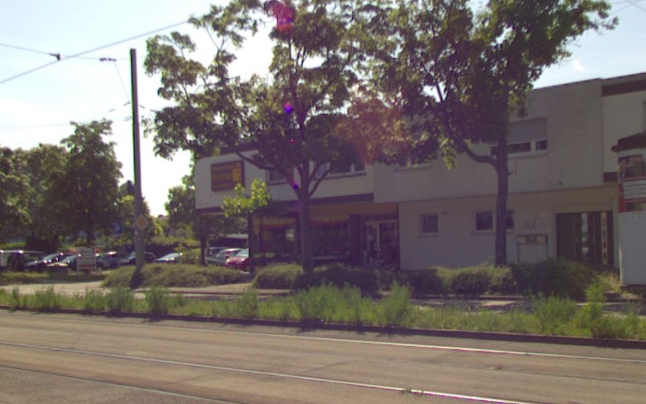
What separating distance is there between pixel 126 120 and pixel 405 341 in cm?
2562

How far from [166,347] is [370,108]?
19634mm

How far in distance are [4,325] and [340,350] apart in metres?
9.59

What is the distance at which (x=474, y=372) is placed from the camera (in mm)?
8673

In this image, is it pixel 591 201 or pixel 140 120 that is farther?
pixel 140 120

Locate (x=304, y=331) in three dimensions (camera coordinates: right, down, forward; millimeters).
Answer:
(-341, 2257, 13567)

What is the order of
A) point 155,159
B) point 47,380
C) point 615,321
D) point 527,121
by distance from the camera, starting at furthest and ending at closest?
point 527,121 > point 155,159 > point 615,321 > point 47,380

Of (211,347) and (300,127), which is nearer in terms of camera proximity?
(211,347)

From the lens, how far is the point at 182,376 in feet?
29.7

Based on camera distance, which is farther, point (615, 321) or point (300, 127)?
point (300, 127)

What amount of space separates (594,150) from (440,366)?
2075 centimetres

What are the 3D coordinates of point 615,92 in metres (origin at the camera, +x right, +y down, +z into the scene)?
(10.34, -3.76, 27.78)

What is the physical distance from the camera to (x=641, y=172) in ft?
66.6

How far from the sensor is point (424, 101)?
72.1ft

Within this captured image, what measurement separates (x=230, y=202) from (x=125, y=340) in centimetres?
2190

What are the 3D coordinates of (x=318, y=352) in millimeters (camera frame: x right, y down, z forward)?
(-62, 2133, 10965)

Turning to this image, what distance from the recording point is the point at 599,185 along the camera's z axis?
91.5ft

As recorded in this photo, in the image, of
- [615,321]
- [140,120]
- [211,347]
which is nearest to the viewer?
[615,321]

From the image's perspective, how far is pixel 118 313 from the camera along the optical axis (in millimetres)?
17425

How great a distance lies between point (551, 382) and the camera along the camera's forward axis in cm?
795

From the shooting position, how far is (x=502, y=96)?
1011 inches

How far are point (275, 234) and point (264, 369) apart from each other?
110ft

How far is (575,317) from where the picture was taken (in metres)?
11.9
